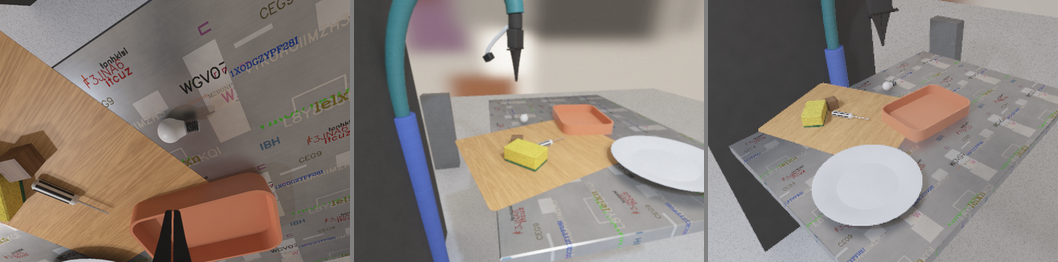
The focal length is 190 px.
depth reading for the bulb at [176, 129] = 22.3 centimetres
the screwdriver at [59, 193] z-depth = 29.5 centimetres
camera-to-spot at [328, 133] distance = 25.9 centimetres
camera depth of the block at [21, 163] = 24.0 centimetres
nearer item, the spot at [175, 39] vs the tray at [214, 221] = the spot at [175, 39]
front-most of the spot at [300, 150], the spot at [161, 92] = the spot at [161, 92]
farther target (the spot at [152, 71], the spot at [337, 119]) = the spot at [337, 119]
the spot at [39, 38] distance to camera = 100.8 centimetres
